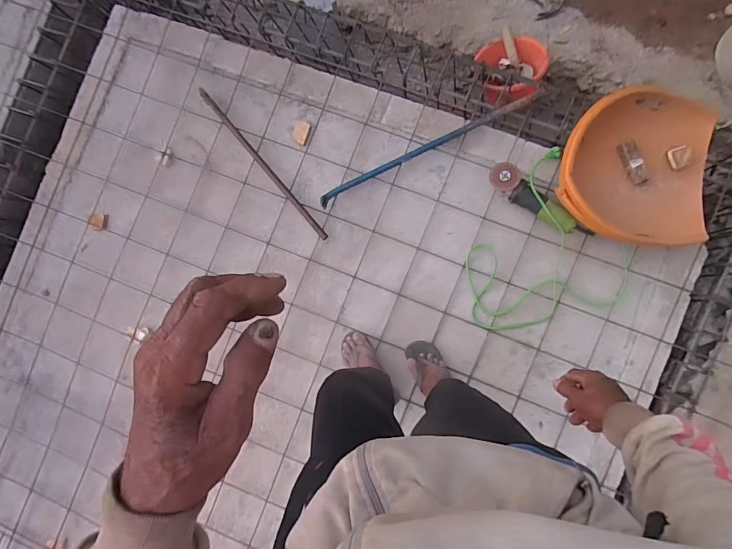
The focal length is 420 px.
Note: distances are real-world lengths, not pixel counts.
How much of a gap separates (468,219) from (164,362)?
1192mm

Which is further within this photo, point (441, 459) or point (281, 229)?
point (281, 229)

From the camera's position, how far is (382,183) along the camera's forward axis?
135.8 cm

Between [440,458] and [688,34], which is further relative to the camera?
[688,34]

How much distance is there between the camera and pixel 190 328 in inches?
8.70

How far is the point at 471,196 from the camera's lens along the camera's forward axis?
4.329ft

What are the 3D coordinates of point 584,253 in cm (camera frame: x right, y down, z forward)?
(64.8, -6.2, 125.0)

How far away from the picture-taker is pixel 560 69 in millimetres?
1555

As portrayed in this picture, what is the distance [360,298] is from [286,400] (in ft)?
1.296

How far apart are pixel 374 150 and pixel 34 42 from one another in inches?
51.33

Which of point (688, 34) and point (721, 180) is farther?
point (688, 34)

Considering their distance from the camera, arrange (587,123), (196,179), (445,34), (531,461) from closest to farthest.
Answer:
(531,461) < (587,123) < (196,179) < (445,34)

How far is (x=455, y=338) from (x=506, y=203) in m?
0.441

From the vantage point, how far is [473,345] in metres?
1.321

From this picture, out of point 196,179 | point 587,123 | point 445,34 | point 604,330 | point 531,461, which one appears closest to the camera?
point 531,461

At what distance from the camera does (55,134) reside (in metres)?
1.516

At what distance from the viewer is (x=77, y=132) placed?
1.497 metres

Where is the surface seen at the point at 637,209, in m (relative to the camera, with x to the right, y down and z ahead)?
(0.822, -0.198, 1.279)

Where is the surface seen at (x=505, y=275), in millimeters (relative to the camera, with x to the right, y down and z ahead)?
(430, 5, 1304)

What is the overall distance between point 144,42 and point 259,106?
19.28 inches

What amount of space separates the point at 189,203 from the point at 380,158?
0.658 m

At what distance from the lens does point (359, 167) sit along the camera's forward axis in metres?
1.373

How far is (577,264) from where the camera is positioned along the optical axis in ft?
4.145
